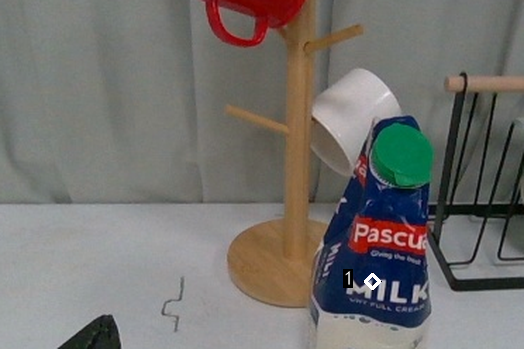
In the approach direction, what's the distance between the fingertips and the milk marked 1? about 15.7 centimetres
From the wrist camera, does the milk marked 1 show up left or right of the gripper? right
